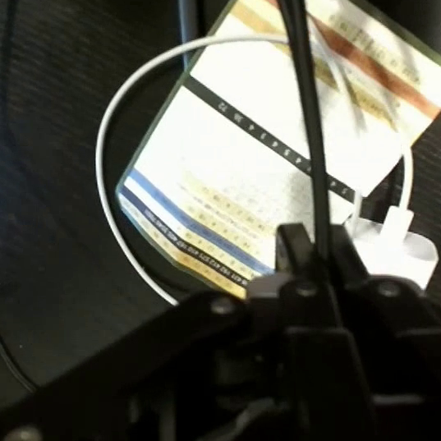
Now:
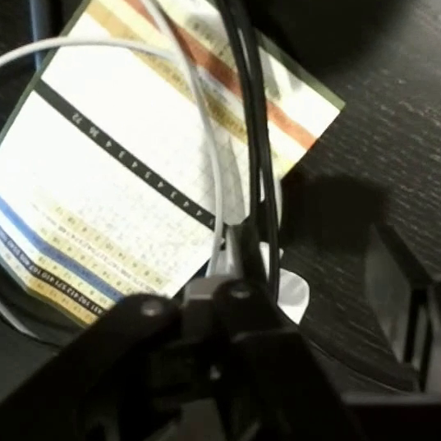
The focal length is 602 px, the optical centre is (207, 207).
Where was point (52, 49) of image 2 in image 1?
[200, 48]
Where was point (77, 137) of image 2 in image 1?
[223, 123]
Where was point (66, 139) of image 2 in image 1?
[214, 126]
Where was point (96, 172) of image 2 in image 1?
[239, 154]
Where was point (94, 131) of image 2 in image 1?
[238, 117]
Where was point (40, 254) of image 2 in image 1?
[187, 230]
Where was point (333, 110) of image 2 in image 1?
out of view
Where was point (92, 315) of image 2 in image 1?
[231, 284]
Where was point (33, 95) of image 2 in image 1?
[182, 90]
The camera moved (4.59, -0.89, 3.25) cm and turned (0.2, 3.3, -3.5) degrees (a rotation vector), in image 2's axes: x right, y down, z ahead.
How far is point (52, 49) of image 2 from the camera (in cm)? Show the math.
In image 1: (200, 48)
Lens distortion: small
With the camera's turn undone = (200, 48) rotated by (-0.2, -3.3, 3.5) degrees = (175, 49)
Disparity in x = 175 - 52 = 123 px
Pixels from centre = 175 - 207 = -32 px
Depth = (focal length * move right - pixels from centre * move ahead) / disparity = (602 * 4.59 - (-32) * 3.25) / 123 = (2763.18 - (-104)) / 123 = 2867.18 / 123 = 23.3 cm
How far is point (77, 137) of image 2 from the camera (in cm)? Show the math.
In image 1: (223, 123)
Lens distortion: small
With the camera's turn undone = (223, 123) rotated by (-0.2, -3.3, 3.5) degrees = (193, 125)
Disparity in x = 193 - 77 = 116 px
Pixels from centre = 193 - 207 = -14 px
Depth = (focal length * move right - pixels from centre * move ahead) / disparity = (602 * 4.59 - (-14) * 3.25) / 116 = (2763.18 - (-45.5)) / 116 = 2808.68 / 116 = 24.2 cm
